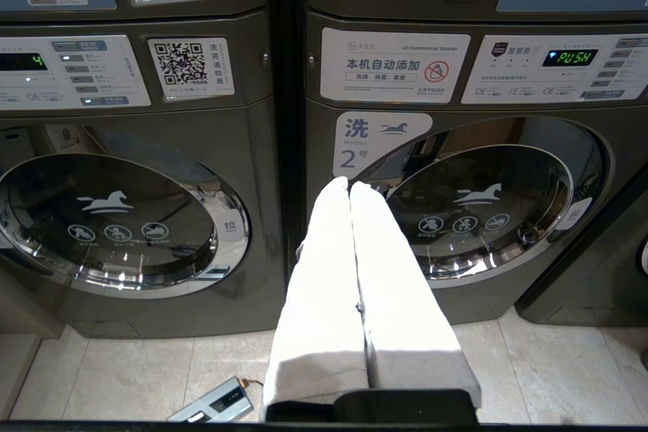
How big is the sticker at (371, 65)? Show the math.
True size ≈ 19.0 cm
Edge pixels: (321, 63), (459, 70)
Size in the image = √((459 - 321)² + (70 - 63)²) = 138 px
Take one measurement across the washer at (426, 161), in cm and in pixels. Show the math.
True size ≈ 63.6 cm
Edge pixels: (306, 161), (646, 161)
Size in the image = 646 - 306 = 340 px
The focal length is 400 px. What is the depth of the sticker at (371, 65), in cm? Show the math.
Distance from the camera = focal length · true size / size in the image = 400 · 19.0 / 138 = 55.1 cm
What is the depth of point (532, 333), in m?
1.285
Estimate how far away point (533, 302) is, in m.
1.227
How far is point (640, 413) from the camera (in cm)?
114.0
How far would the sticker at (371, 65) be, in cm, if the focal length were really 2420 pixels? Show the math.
Distance from the camera = focal length · true size / size in the image = 2420 · 19.0 / 138 = 333.2 cm
